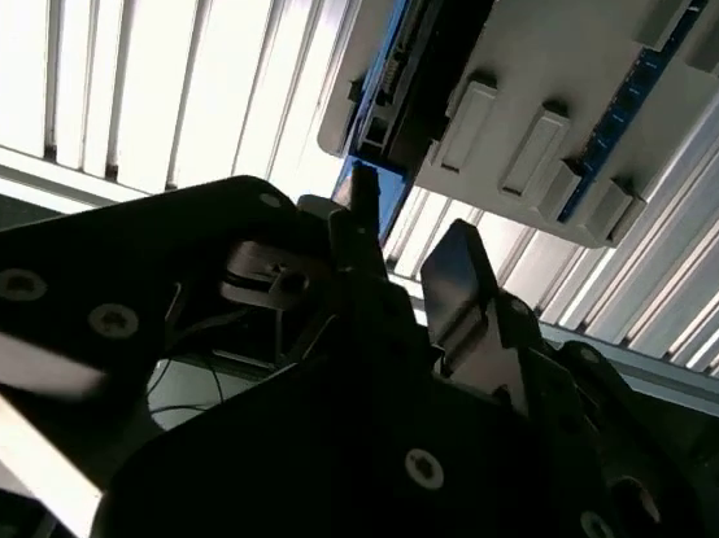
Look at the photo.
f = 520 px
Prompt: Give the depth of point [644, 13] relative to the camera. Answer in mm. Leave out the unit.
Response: 267

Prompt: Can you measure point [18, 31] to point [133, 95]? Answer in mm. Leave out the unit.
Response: 68

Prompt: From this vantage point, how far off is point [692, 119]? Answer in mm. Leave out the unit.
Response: 296

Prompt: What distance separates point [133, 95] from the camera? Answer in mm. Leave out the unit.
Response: 312

